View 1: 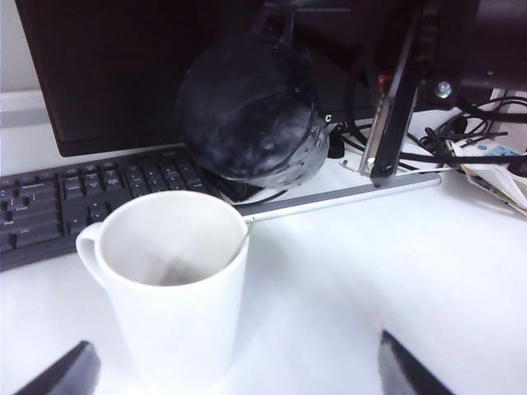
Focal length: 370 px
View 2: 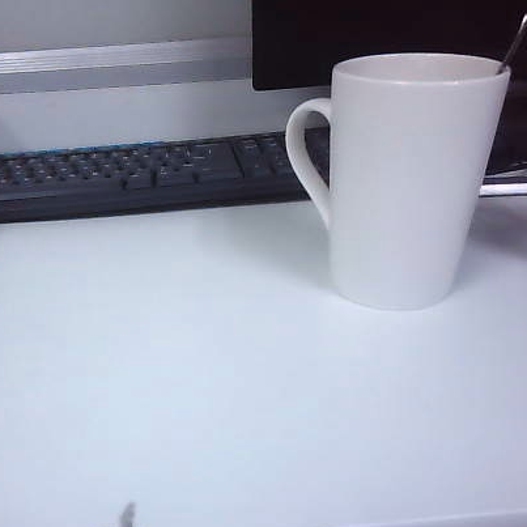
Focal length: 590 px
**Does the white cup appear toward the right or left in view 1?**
Left

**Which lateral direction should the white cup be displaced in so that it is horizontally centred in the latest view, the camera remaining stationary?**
Left

